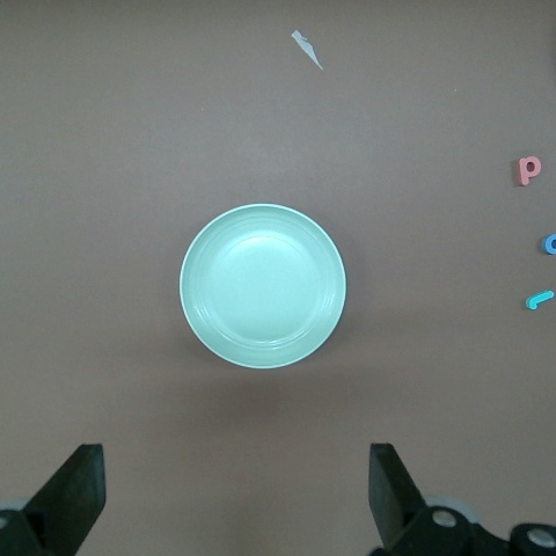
Would you say the round pale mint-green plate at column 261, row 271 is wider than 300mm?
Answer: nope
What is the depth value of the round pale mint-green plate at column 261, row 271? Use a full sentence.
Answer: The camera is separated from the round pale mint-green plate at column 261, row 271 by 550mm.
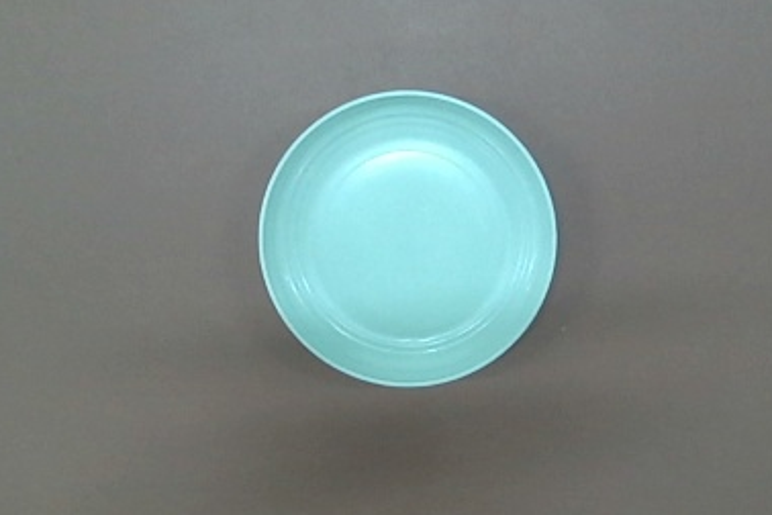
What is the depth value of the round pale mint-green plate at column 409, row 217? Use a full sentence.
Answer: The camera is separated from the round pale mint-green plate at column 409, row 217 by 541mm.
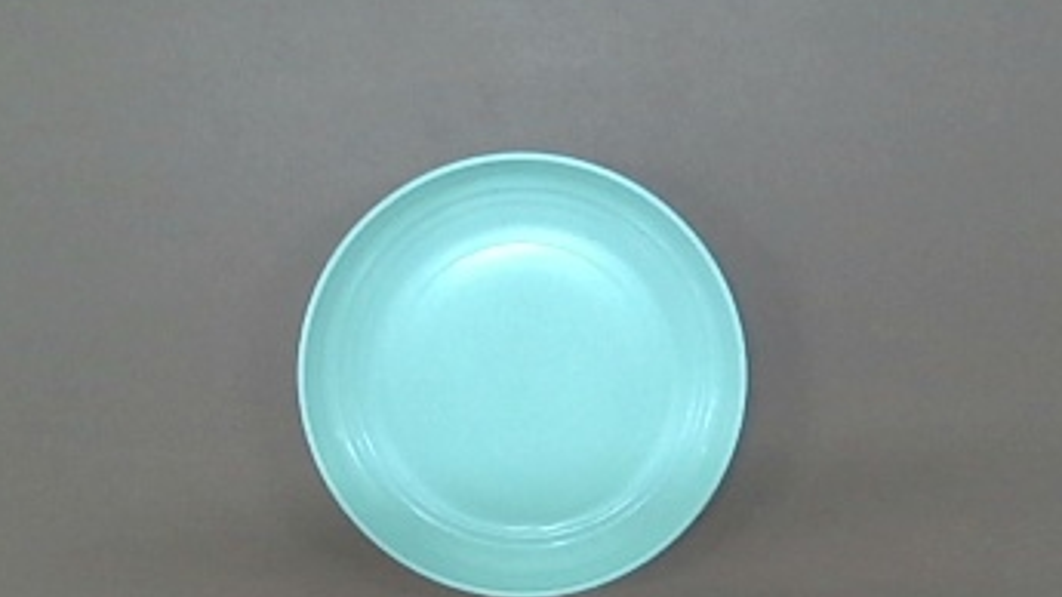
What is the depth value of the round pale mint-green plate at column 518, row 355? Use a full sentence.
Answer: The camera is separated from the round pale mint-green plate at column 518, row 355 by 542mm.
